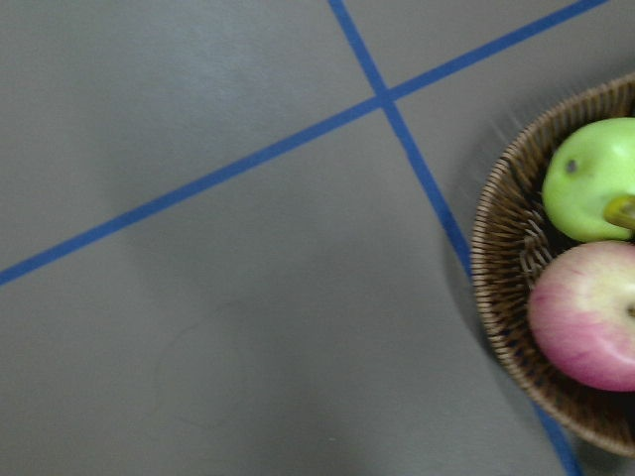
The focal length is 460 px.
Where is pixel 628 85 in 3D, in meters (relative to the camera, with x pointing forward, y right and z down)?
(0.269, 0.183, -0.089)

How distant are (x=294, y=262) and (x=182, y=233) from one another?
80 mm

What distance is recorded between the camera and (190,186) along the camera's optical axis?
1.048 feet

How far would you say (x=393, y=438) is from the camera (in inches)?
11.87

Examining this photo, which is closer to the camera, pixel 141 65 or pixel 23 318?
pixel 23 318

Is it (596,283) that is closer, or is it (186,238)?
(596,283)

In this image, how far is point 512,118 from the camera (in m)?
0.325

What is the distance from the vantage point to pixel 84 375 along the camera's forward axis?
0.303 metres

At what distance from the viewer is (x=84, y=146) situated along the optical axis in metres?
0.322

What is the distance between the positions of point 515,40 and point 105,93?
300 mm

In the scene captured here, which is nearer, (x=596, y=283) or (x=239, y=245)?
(x=596, y=283)

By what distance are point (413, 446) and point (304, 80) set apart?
0.864 ft

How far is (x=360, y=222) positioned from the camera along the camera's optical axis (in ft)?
1.042

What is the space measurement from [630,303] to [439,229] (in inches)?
4.70

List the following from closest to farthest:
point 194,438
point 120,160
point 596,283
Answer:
point 596,283
point 194,438
point 120,160

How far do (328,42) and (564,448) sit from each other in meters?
0.324

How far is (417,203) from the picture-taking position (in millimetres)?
318

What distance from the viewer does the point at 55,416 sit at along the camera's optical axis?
0.981 feet

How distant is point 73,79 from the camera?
1.077 ft

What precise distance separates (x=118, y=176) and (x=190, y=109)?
2.70 inches

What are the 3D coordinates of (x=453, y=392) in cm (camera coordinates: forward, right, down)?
(30.5, 9.1, 10.4)

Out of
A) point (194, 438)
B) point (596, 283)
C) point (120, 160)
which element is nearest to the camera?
point (596, 283)

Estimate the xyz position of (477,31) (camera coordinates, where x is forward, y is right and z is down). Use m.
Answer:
(0.337, 0.118, -0.152)
